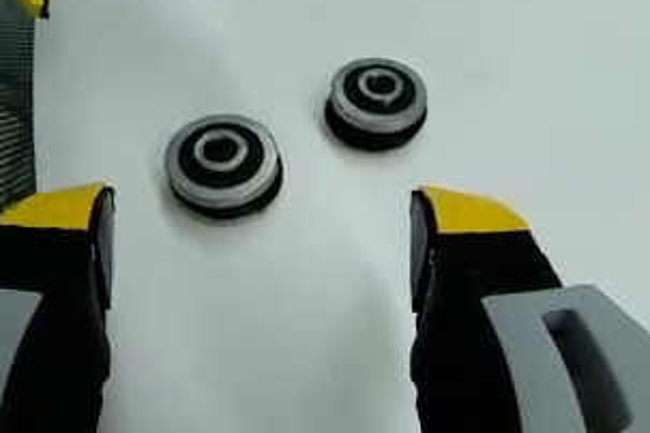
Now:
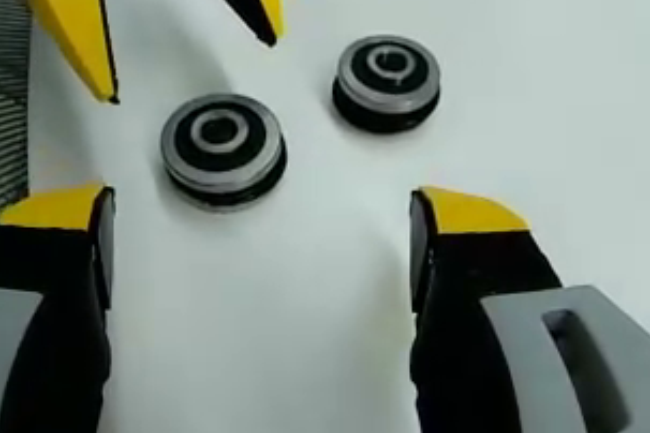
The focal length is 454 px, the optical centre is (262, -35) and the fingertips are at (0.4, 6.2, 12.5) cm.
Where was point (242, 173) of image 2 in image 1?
[242, 189]
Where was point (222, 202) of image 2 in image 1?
[223, 217]
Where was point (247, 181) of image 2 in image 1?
[247, 196]
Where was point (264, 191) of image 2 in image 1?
[263, 206]
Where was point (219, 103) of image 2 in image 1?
[221, 124]
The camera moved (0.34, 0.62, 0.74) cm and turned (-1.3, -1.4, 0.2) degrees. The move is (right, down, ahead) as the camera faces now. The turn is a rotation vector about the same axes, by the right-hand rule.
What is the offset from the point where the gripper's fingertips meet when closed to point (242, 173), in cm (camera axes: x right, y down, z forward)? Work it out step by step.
In image 1: (242, 189)
Lens distortion: large, but it mostly cancels out here
Corrected for the turn = (242, 189) rotated by (1.3, 1.4, -0.2) degrees = (254, 176)
Shift in x = 254 - 242 = 12 px
Pixels from centre = 254 - 262 = -8 px
Depth = (focal length * move right - pixels from centre * move ahead) / shift = (454 * 0.34 - (-8) * 0.74) / 12 = (154.36 - (-5.92)) / 12 = 160.28 / 12 = 13.4 cm
Right of the camera: about -0.6 cm
Down from the camera: about 6.6 cm
Offset = (right, down, depth) - fingertips = (-0.6, 6.6, 13.4) - (0.4, 6.2, 12.5) = (-1.0, 0.4, 0.9) cm
Would closing now pinch that exact spot? maybe
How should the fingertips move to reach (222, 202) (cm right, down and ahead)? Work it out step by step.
In image 1: (223, 217)
Lens distortion: too large to triangulate
Depth: about 13.4 cm
Right of the camera: about -1.3 cm
Down from the camera: about 7.8 cm
Offset = (right, down, depth) - fingertips = (-1.3, 7.8, 13.4) - (0.4, 6.2, 12.5) = (-1.7, 1.6, 0.9) cm
Would closing now pinch that exact spot? maybe
